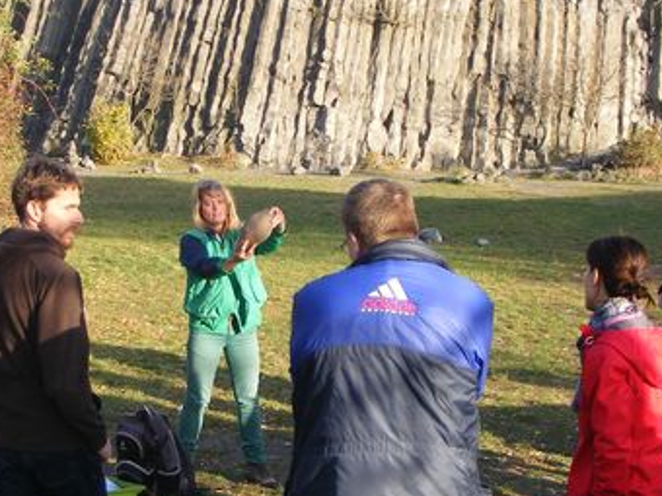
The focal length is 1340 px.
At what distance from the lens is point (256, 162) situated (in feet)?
123

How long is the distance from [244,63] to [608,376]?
34409 mm

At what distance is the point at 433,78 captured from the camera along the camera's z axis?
125 ft

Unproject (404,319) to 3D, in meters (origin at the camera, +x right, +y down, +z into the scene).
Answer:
(0.20, 0.20, 3.62)

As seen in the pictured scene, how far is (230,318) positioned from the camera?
755 cm

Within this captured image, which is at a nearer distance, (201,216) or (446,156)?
(201,216)

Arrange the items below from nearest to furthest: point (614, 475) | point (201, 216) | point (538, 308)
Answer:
point (614, 475), point (201, 216), point (538, 308)

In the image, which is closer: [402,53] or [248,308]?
[248,308]

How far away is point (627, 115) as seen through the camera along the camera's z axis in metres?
37.9

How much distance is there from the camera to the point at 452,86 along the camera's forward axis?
38158mm

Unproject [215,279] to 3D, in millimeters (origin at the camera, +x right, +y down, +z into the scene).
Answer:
(-646, 174, 7420)

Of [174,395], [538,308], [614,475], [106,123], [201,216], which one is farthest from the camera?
[106,123]

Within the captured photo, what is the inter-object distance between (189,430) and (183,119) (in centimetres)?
3153

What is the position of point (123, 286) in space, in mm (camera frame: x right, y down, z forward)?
(-2398, 450, 15356)

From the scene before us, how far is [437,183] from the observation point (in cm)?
3107

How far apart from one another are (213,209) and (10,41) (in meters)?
8.96

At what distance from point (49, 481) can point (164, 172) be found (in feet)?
100

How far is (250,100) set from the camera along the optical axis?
37.9m

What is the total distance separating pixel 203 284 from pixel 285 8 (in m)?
31.6

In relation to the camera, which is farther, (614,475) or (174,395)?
(174,395)

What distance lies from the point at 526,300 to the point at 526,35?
79.8 ft

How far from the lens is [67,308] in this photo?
14.7 ft

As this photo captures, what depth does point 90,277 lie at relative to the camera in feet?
51.7
